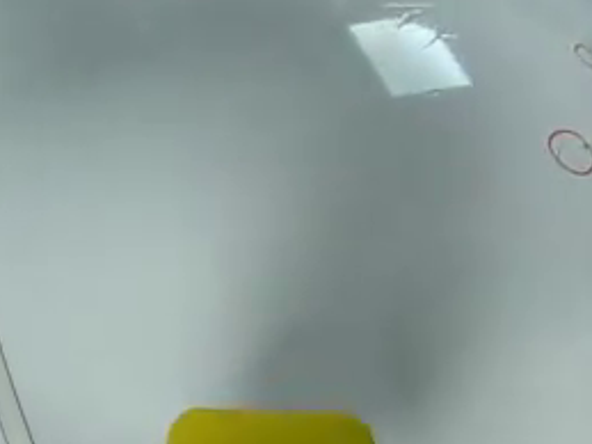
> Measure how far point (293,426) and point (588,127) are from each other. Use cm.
30.1 cm.
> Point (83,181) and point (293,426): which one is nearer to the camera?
Point (293,426).
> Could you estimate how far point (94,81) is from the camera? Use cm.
24.1 cm.
